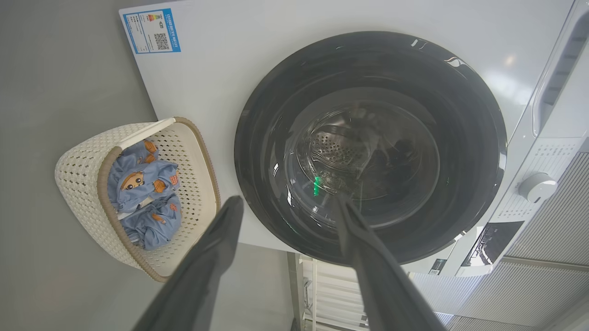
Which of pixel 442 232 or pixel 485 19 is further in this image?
pixel 442 232

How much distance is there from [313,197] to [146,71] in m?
0.428

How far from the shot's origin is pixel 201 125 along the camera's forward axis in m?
0.465

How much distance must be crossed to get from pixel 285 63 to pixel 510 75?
322 mm

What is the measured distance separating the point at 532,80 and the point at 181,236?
0.679 metres

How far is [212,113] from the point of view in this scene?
1.449ft

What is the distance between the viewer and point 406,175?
1.470 feet

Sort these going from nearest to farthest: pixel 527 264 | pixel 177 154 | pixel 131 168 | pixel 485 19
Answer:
pixel 485 19 < pixel 131 168 < pixel 177 154 < pixel 527 264

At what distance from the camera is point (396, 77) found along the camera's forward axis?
1.070 ft

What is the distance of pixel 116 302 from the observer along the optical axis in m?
0.441

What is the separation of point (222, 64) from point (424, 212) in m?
0.458

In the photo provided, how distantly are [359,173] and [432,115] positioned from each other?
19.0cm

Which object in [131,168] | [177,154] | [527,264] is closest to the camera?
[131,168]

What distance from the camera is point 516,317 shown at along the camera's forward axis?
1710 millimetres

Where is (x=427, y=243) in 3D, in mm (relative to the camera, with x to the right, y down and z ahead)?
(259, 160, 441)

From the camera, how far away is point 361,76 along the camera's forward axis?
13.33 inches

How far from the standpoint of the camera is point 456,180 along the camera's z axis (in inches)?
14.86

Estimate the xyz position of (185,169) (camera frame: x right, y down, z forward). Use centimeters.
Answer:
(-24.8, 1.8, 51.3)

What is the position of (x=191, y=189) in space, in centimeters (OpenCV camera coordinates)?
(-24.4, 6.7, 53.6)

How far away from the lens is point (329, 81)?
35.1 cm

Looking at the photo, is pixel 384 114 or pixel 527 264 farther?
pixel 527 264

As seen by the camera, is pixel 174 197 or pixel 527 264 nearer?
pixel 174 197

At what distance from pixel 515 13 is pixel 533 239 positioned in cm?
177.0
